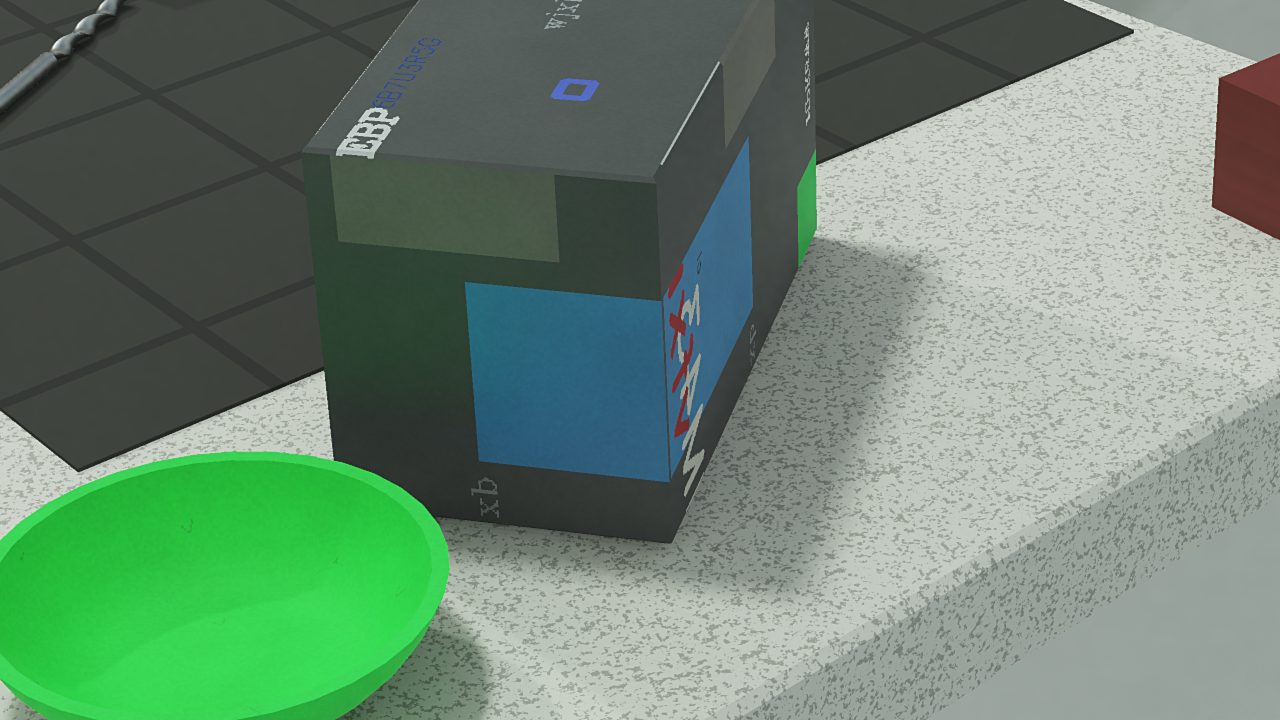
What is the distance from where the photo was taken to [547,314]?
1.847 ft

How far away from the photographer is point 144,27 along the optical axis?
0.785m

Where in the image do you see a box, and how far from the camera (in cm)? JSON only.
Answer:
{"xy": [560, 249], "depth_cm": 55.5}

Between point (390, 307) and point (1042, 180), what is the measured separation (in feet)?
0.609

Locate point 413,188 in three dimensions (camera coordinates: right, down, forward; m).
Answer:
(-0.039, -0.030, 0.557)

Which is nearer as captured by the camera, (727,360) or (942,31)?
(727,360)

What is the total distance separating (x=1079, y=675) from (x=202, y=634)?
4.093 feet

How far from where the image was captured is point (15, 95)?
748 mm

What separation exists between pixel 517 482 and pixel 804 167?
0.375ft

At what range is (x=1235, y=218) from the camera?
26.79 inches

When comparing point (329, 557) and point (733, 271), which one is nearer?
point (329, 557)

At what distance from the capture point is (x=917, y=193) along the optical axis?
696 millimetres

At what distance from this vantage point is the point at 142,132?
28.94 inches

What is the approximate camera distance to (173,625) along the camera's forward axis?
1.841 feet

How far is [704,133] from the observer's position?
57.4 centimetres

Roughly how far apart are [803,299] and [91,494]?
0.162 m

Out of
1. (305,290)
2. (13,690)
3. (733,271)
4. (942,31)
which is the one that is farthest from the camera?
(942,31)

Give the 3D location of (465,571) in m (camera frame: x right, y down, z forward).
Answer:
(-0.031, 0.038, 0.579)
